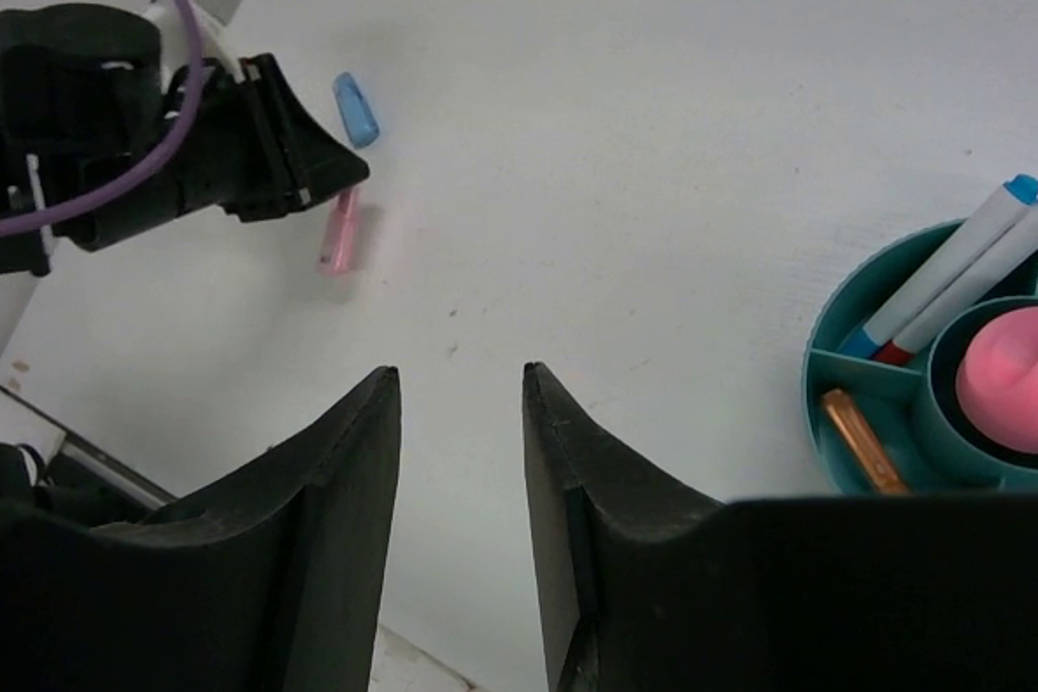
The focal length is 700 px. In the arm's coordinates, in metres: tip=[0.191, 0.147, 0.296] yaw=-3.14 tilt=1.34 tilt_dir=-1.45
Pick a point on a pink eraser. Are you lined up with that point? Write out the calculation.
Pink eraser: at (1002, 367)
Spot straight below the gripper: (709, 517)
Offset right in the picture ≈ 0.121 m
Offset up in the picture ≈ 0.021 m
Picture right, in the arm's axes = (cos(yaw), sin(yaw)) = (cos(-3.14), sin(-3.14)) = (-1.000, -0.002)
Picture up, in the arm's axes = (-sin(yaw), cos(yaw)) = (0.002, -1.000)
Move = offset right * picture right + offset up * picture up = 0.121 * (-1.000, -0.002) + 0.021 * (0.002, -1.000) = (-0.121, -0.021) m
New position = tip + move = (0.191, 0.147) + (-0.121, -0.021) = (0.070, 0.126) m
Distance to move = sqrt((-0.121)^2 + (-0.021)^2) = 0.123 m
Lined up (within 0.02 m)? 0.123 >= 0.02, so no
